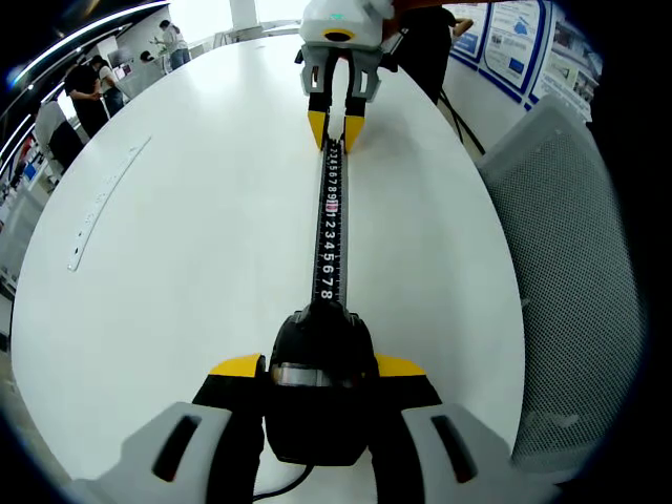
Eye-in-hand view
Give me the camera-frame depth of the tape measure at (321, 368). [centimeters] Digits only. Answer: 6.9
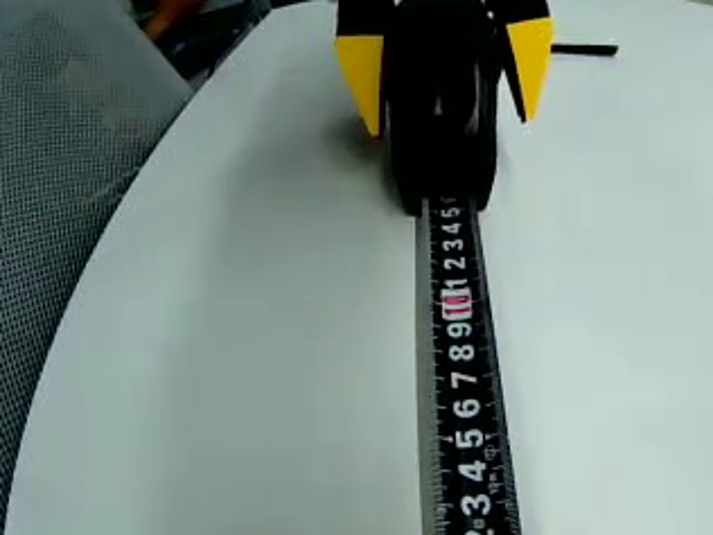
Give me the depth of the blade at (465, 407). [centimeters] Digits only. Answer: 13.5
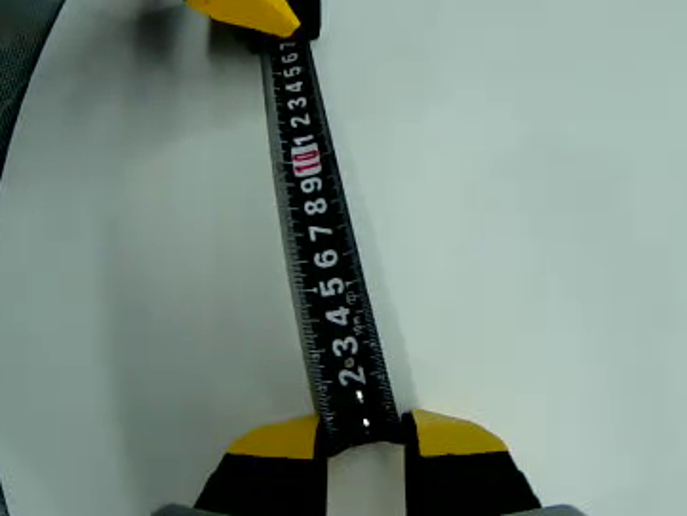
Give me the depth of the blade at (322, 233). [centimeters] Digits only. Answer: 13.3
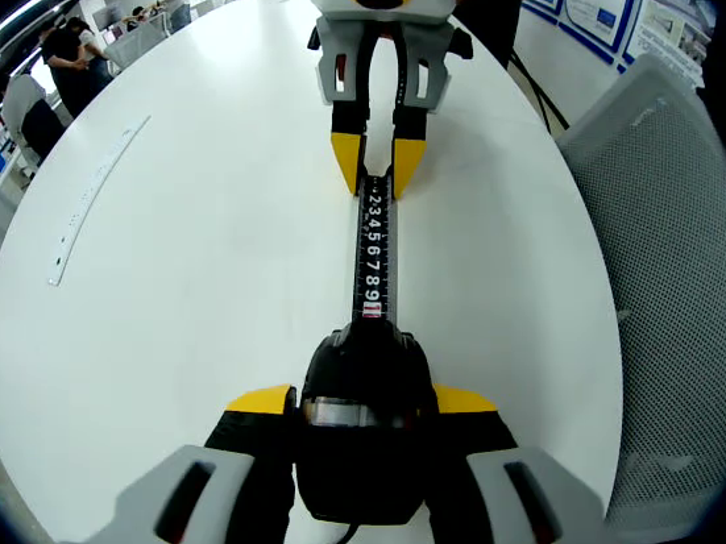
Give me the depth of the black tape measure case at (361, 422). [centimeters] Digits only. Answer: 7.3
